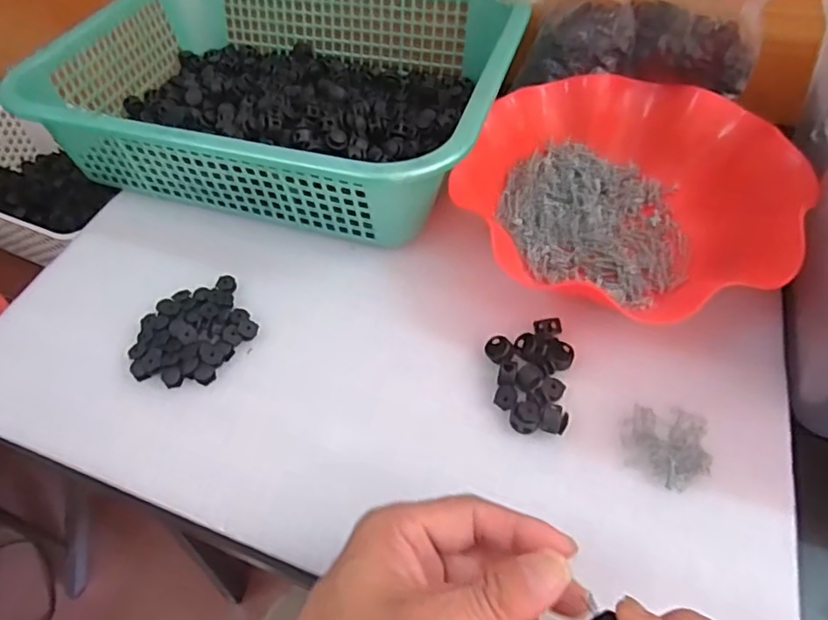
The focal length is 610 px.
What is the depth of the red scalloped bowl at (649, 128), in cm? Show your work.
Endpoints: (469, 150), (804, 258)
Actual span ≈ 25.0 cm
Apparent span = √((804 - 469)² + (258 - 150)²) = 352 px
Depth = focal length · actual span / apparent span = 610 · 25.0 / 352 = 43.3 cm
